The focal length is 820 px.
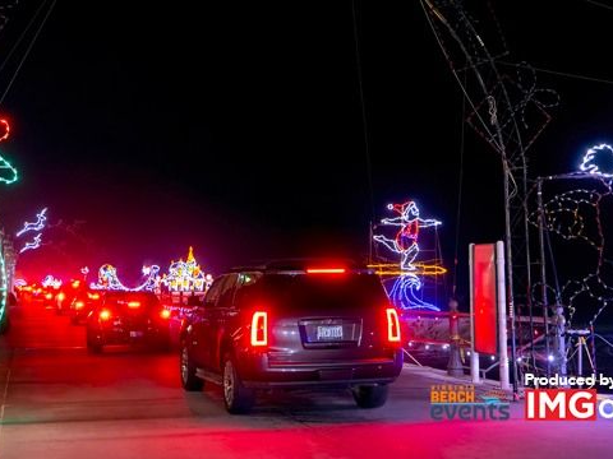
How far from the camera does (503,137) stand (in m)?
15.1

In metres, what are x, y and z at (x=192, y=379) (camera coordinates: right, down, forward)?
(-1.78, 2.34, 12.75)

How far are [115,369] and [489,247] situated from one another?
8037mm

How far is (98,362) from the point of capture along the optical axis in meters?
17.9

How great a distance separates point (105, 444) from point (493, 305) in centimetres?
644

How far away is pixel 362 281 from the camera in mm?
10748

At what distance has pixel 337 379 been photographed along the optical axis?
1012 centimetres

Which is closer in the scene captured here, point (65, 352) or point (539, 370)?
point (539, 370)

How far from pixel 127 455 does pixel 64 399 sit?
4444mm

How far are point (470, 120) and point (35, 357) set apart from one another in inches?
438

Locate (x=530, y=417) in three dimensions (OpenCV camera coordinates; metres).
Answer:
(2.70, 2.28, 10.10)

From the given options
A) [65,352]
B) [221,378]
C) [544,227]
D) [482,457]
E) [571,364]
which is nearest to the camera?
[482,457]

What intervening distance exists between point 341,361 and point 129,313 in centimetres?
1181

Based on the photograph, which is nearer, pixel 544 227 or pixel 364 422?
pixel 364 422

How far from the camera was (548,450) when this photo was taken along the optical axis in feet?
26.8

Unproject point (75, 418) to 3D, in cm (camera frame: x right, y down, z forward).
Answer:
(-287, 236, 1009)

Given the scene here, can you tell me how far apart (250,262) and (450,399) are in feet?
11.5

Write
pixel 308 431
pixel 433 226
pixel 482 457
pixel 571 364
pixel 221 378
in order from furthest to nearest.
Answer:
pixel 433 226 → pixel 571 364 → pixel 221 378 → pixel 308 431 → pixel 482 457

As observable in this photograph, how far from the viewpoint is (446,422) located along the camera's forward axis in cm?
986

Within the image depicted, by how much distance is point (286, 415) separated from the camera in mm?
10602

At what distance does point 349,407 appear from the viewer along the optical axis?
442 inches

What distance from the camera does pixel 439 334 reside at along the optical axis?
2214 centimetres
